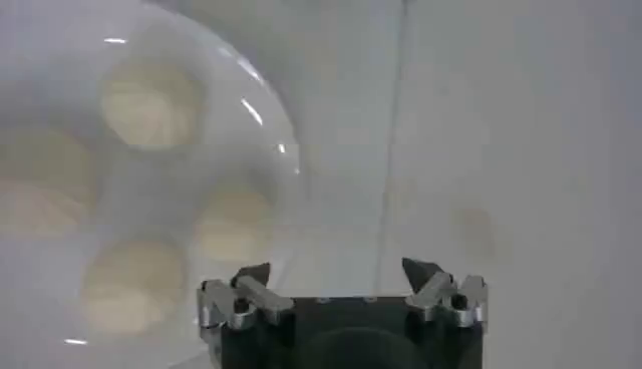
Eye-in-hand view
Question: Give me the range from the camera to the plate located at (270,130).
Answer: 0.372 metres

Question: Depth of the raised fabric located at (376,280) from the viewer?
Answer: can't see any raised fabric

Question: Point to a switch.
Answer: no switch in view

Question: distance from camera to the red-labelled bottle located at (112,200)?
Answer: not found

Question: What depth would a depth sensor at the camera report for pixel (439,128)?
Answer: 0.457 metres

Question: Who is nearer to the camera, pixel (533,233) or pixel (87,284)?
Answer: pixel (87,284)

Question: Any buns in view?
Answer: yes

